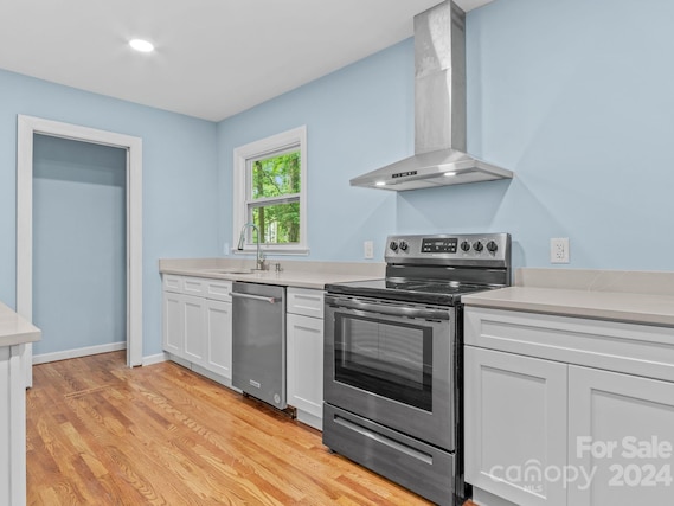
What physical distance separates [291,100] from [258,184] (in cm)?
92

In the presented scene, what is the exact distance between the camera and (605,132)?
198 cm

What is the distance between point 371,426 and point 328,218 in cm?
164

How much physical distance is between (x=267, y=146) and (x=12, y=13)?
6.37 ft

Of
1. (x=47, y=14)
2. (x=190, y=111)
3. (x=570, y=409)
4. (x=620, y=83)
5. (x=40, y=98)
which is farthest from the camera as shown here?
(x=190, y=111)

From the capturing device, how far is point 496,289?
2062 mm

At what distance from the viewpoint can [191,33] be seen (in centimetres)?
264

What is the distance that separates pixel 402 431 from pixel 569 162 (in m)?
1.51

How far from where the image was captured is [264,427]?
2.55 m

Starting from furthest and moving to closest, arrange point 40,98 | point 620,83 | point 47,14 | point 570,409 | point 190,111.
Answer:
point 190,111 > point 40,98 > point 47,14 > point 620,83 > point 570,409

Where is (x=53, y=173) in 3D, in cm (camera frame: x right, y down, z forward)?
(-276, -77, 397)

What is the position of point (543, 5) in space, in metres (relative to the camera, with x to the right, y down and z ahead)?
(1.04, -1.26, 2.17)

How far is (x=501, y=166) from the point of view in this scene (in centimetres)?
231

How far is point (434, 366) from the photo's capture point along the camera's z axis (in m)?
1.83

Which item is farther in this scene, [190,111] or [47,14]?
[190,111]

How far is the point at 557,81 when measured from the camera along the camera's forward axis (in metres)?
2.12

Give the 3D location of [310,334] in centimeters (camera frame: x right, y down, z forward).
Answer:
(-16, 49, 248)

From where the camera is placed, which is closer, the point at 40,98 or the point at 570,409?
the point at 570,409

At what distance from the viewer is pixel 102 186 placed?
14.1 ft

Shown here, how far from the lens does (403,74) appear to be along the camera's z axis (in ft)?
9.03

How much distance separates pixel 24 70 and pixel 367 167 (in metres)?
2.73

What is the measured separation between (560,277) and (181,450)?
7.05ft

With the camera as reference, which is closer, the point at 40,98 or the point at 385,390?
the point at 385,390
